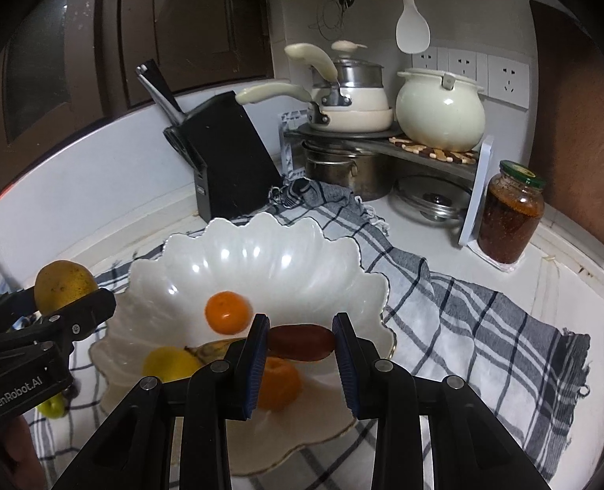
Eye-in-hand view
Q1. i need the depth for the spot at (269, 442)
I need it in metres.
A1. Approximately 0.129 m

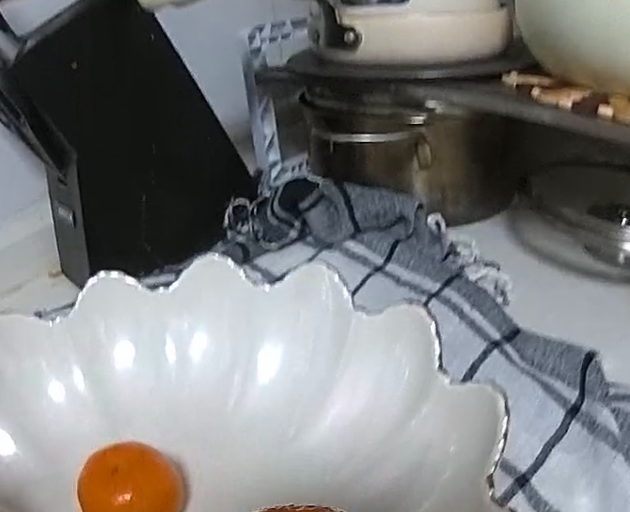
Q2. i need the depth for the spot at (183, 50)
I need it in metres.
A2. Approximately 0.503 m

